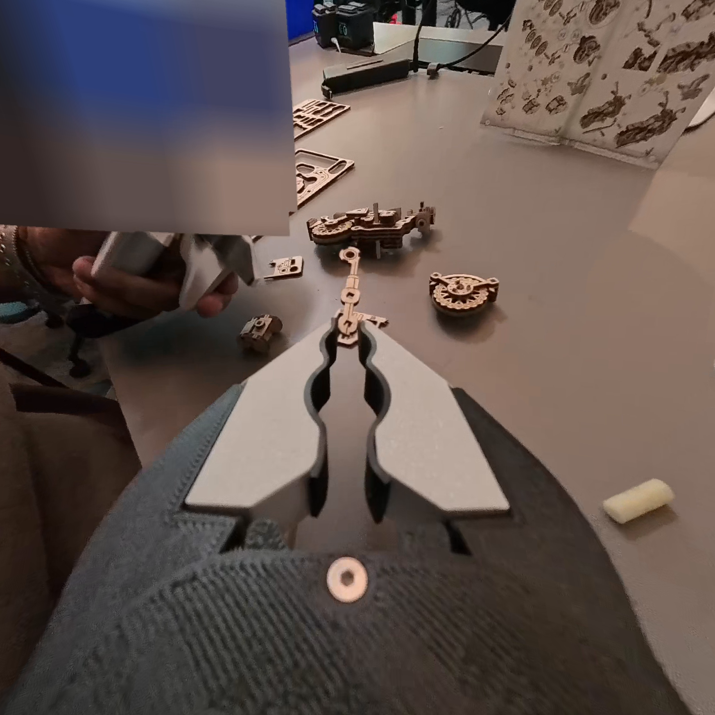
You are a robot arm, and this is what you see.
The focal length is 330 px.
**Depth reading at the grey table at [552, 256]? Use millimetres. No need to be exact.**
244 millimetres.

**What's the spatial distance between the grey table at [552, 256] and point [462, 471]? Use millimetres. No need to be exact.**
233 millimetres.

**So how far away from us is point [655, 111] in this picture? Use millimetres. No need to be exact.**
273 millimetres.

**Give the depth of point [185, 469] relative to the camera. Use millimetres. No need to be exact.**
70 millimetres.

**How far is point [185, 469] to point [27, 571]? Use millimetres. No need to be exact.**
138 millimetres.

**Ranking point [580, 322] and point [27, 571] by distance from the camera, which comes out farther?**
Point [580, 322].

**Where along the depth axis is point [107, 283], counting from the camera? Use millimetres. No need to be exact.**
197 millimetres.

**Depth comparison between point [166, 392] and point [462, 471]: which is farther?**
Point [166, 392].

